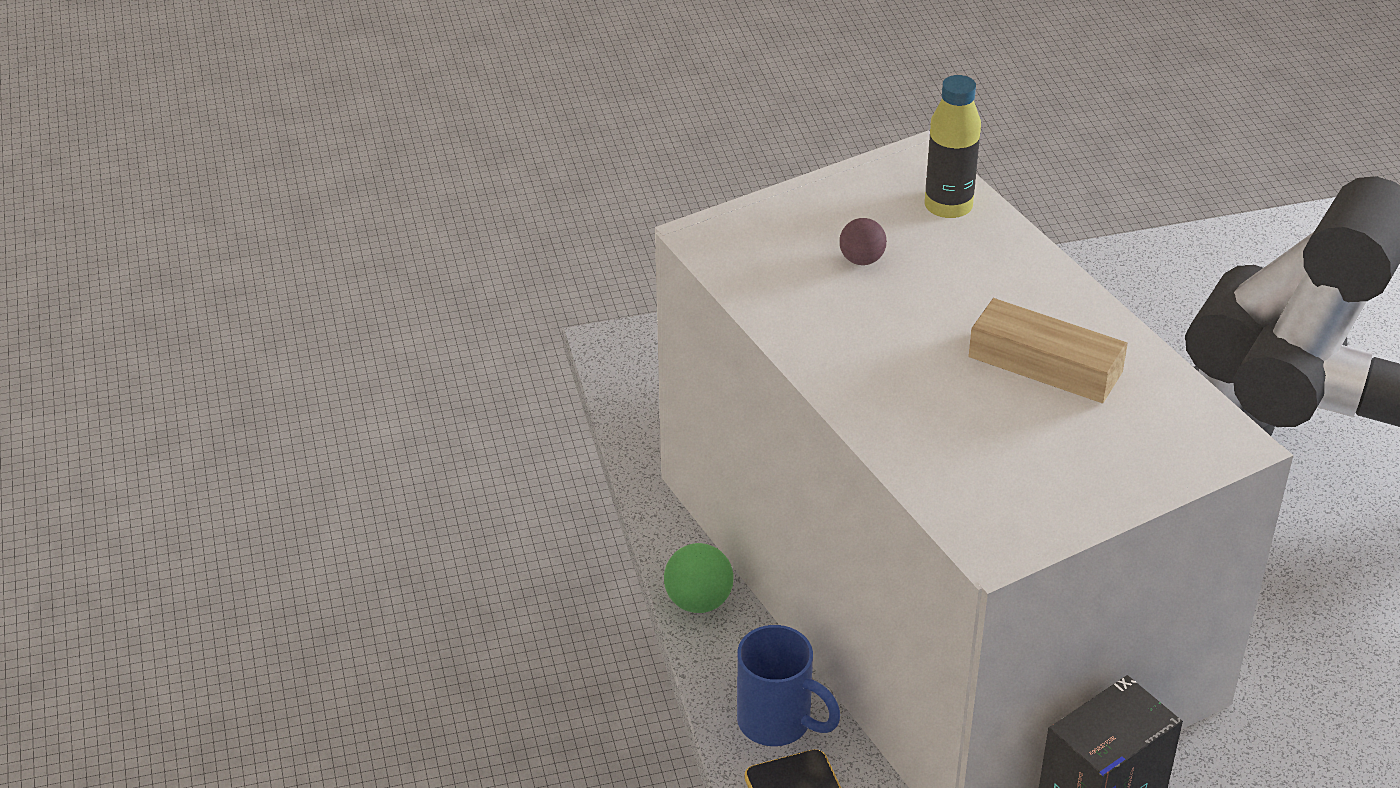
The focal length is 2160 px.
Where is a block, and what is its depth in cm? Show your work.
Pixel: (1048, 350)
Edge pixels: (973, 325), (1120, 374)
Size in pixels = √((1120 − 973)² + (374 − 325)²) = 155 px
True size ≈ 13.0 cm
Distance from the camera = focal length × true size / size in pixels = 2160 × 13.0 / 155 = 181.2 cm
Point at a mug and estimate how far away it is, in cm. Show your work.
Pixel: (783, 696)
Edge pixels: (762, 626), (795, 740)
Size in pixels = √((795 − 762)² + (740 − 626)²) = 119 px
True size ≈ 10.7 cm
Distance from the camera = focal length × true size / size in pixels = 2160 × 10.7 / 119 = 194.2 cm
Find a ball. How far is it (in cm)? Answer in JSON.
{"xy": [863, 241], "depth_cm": 193.2}
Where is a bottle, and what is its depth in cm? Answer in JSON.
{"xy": [953, 150], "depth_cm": 196.1}
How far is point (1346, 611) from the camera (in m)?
2.072
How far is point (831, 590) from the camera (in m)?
1.923
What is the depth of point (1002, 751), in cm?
182.2
